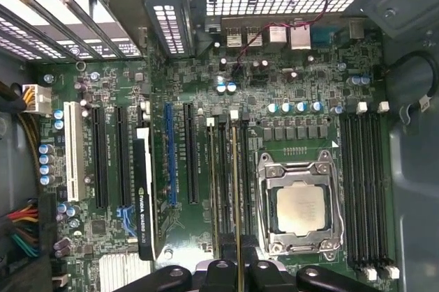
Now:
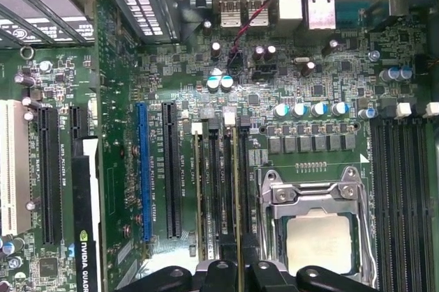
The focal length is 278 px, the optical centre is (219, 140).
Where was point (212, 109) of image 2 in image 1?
[220, 108]
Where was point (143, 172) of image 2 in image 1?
[170, 154]
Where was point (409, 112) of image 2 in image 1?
[365, 109]
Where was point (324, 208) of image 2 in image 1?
[304, 180]
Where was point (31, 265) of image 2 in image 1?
[85, 225]
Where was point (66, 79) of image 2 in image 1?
[110, 85]
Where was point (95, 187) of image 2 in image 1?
[149, 159]
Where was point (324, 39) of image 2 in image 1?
[304, 54]
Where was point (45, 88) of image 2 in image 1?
[94, 93]
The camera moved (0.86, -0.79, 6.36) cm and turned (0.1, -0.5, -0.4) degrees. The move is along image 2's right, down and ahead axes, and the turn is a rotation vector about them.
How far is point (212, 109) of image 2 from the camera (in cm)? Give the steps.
Match in image 1: (220, 108)
Lens distortion: small
Without the rotation = (220, 108) rotated by (-0.1, 0.5, 0.4) degrees = (223, 109)
Shift in x = 223 - 212 = 11 px
Pixels from centre = 223 - 219 = 4 px
Depth = (focal length * move right - pixels from centre * move ahead) / shift = (278 * 0.86 - 4 * 6.36) / 11 = (239.08 - 25.44) / 11 = 213.64 / 11 = 19.4 cm
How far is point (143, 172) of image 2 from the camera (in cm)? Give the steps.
Match in image 1: (170, 154)
Lens distortion: small
Without the rotation = (170, 154) rotated by (-0.1, 0.5, 0.4) degrees = (172, 154)
Shift in x = 172 - 143 = 29 px
Pixels from centre = 172 - 219 = -47 px
Depth = (focal length * move right - pixels from centre * move ahead) / shift = (278 * 0.86 - (-47) * 6.36) / 29 = (239.08 - (-298.92)) / 29 = 538 / 29 = 18.6 cm
